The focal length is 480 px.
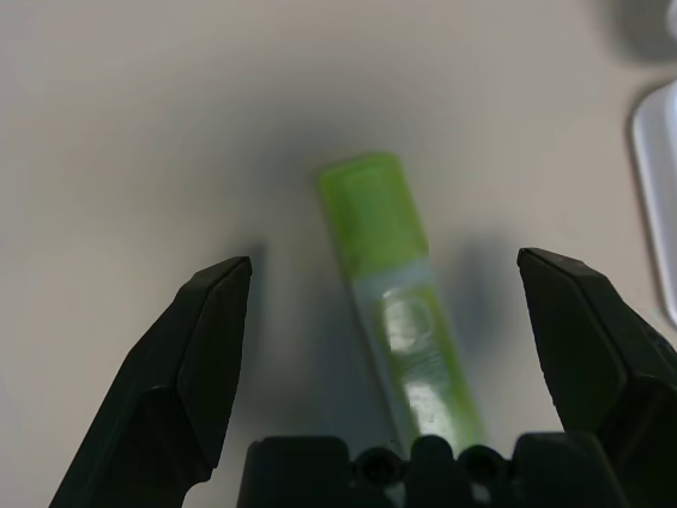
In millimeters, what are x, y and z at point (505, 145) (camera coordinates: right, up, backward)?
(54, 35, -152)

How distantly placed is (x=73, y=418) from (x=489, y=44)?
0.570 feet

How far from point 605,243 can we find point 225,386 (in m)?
0.125

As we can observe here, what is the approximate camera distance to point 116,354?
141mm

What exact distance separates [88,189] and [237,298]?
0.226 ft

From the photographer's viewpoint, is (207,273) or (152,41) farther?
(152,41)

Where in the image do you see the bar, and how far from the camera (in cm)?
[388, 288], 14.0 cm

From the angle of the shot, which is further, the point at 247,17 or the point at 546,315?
the point at 247,17

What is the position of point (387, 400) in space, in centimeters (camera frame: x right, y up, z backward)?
(1.5, -4.4, -14.0)

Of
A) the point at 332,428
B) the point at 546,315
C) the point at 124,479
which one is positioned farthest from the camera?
the point at 332,428

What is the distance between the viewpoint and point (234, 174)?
0.148 meters

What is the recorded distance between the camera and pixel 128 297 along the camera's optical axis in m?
0.143

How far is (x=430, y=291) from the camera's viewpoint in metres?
0.141

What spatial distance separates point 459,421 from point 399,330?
1.22 inches

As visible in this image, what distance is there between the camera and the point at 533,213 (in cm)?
15.0

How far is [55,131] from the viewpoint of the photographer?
14.8cm

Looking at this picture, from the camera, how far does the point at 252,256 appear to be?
0.146m

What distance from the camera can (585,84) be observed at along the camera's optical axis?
156mm
